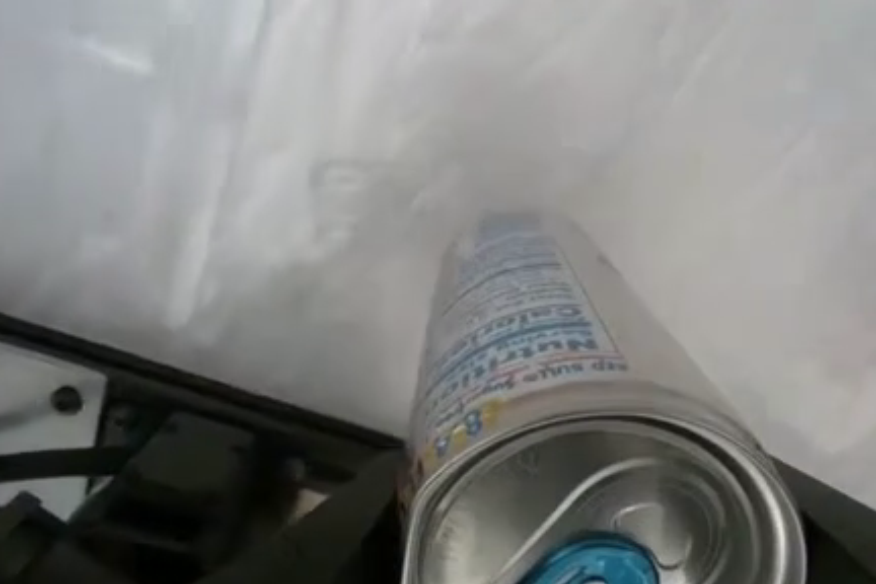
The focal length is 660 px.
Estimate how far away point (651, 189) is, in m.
0.22
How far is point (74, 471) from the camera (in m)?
0.20
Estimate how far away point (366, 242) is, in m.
0.21
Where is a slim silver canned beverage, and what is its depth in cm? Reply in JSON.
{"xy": [605, 552], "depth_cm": 7.4}
